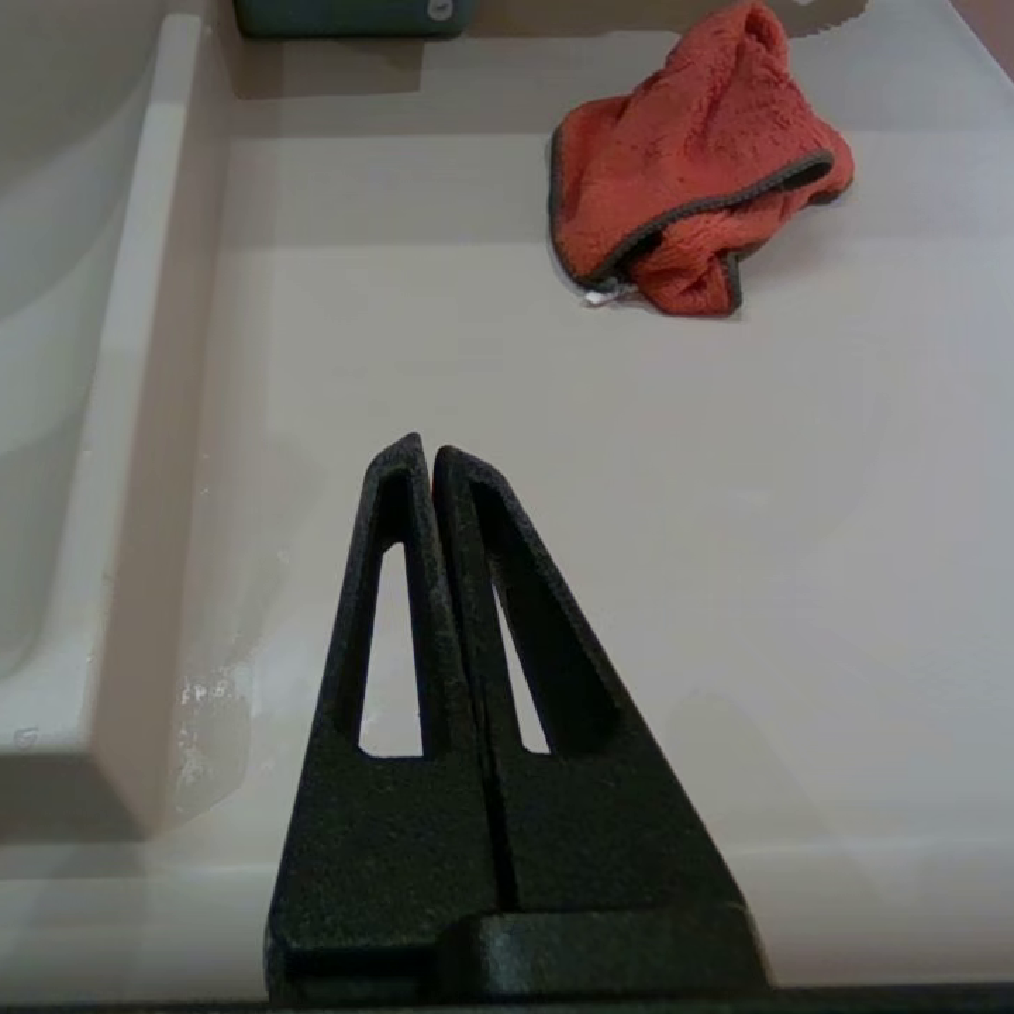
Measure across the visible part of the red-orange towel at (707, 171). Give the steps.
Physical size: about 11.0 cm
Edge pixels: (566, 271), (806, 103)
Size in the image = sqrt((806 - 566)^2 + (271 - 103)^2) = 293 px
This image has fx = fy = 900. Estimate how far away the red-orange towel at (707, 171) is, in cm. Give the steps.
Distance = focal length * physical size / size in the image = 900 * 11.0 / 293 = 33.8 cm
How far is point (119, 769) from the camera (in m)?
0.206
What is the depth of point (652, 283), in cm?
33.4
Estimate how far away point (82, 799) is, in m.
0.209
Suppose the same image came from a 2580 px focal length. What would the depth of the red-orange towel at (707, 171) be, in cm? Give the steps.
Distance = focal length * physical size / size in the image = 2580 * 11.0 / 293 = 96.9 cm
